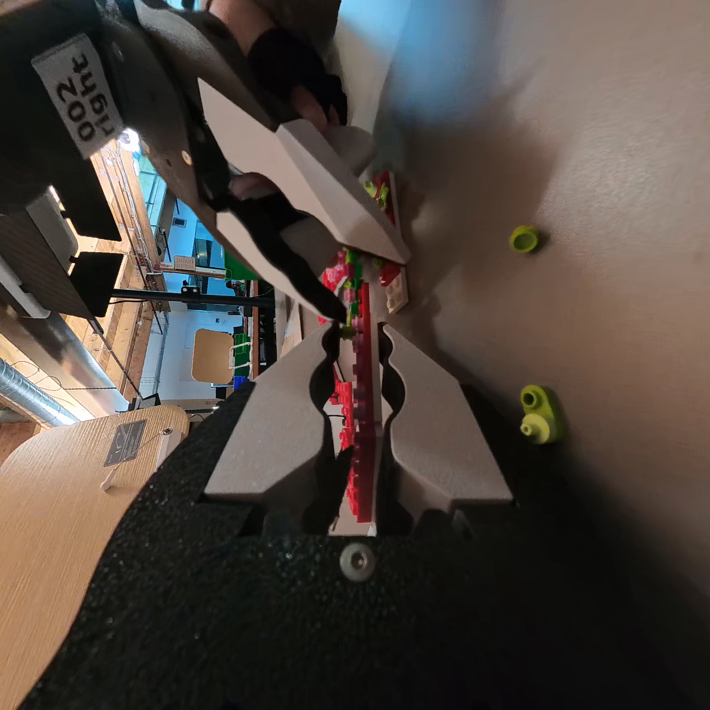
**Question:** Estimate depth: point x=331, y=117.
[a] 29.1 cm [b] 8.8 cm [c] 16.0 cm
**Answer:** [c] 16.0 cm

**Question:** Is point x=703, y=107 nearer than 10 cm to the camera or not?
[a] No [b] Yes
**Answer:** [b] Yes

**Question:** Can you estimate how far point x=250, y=317 is from point x=703, y=107?
[a] 221.6 cm [b] 770.2 cm [c] 508.4 cm [d] 335.6 cm
**Answer:** [a] 221.6 cm

**Question:** Which is further off, point x=3, y=361 or point x=57, y=613?
[a] point x=3, y=361 [b] point x=57, y=613
**Answer:** [a] point x=3, y=361

